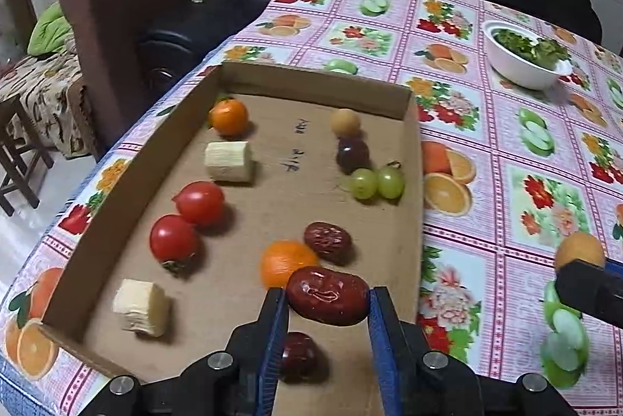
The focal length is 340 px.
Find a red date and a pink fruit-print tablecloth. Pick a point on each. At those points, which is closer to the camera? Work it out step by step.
Red date: at (328, 293), depth ≈ 11.4 cm
Pink fruit-print tablecloth: at (550, 158), depth ≈ 30.5 cm
Depths: 11.4 < 30.5
Closer to the camera: red date
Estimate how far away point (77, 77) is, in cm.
113.9
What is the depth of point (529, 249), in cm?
23.5
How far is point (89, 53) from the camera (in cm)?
94.7
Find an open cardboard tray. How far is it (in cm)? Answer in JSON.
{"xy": [289, 82], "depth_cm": 32.0}
